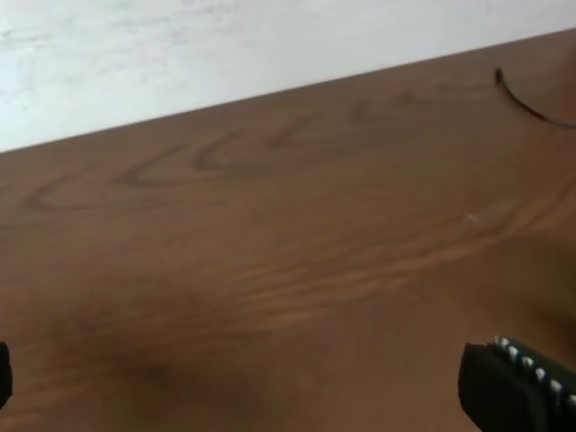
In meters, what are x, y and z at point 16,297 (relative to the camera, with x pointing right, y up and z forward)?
(-0.261, -0.079, 0.458)

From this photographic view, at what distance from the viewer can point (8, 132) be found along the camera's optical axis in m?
0.570

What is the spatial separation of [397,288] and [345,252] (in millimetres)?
65

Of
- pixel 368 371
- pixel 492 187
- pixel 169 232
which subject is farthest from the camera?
pixel 492 187

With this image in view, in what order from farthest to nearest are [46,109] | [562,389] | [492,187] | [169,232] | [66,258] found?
[492,187] → [46,109] → [169,232] → [66,258] → [562,389]

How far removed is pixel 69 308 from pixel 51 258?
0.218ft

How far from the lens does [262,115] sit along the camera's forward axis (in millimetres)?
692

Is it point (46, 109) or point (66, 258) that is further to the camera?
point (46, 109)

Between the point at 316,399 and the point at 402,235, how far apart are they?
21.7 centimetres

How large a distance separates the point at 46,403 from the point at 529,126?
699mm

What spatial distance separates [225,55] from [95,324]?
14.87 inches

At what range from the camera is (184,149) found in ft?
2.057

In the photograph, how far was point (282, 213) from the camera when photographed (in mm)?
572

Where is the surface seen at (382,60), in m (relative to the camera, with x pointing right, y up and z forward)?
(0.144, 0.242, 0.778)

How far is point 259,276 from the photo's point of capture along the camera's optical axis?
0.510 metres

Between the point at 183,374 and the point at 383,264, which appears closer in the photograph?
the point at 183,374

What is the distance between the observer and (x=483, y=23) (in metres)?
0.828

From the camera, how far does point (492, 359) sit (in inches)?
3.78

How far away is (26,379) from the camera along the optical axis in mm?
409

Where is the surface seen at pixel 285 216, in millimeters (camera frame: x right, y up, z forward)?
(-4, 0, 569)

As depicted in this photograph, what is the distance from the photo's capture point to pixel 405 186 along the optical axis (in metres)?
0.625

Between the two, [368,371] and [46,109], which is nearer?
[368,371]
